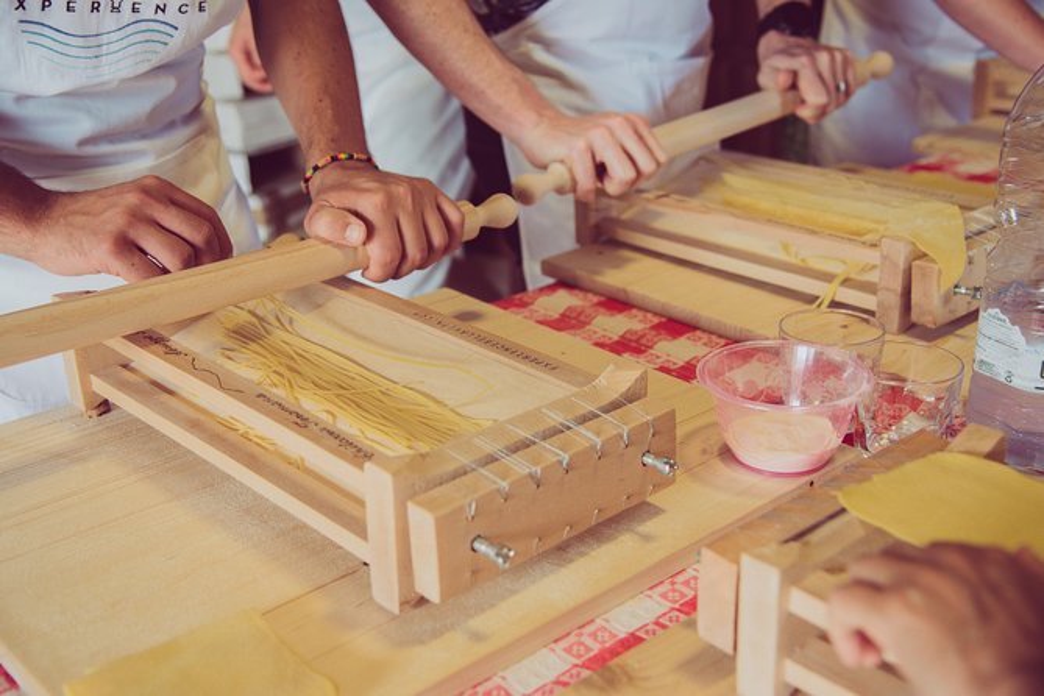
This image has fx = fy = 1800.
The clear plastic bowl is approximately 0.13 meters in width.
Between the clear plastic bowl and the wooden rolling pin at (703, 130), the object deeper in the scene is the wooden rolling pin.
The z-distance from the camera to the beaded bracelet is 1.75 meters.
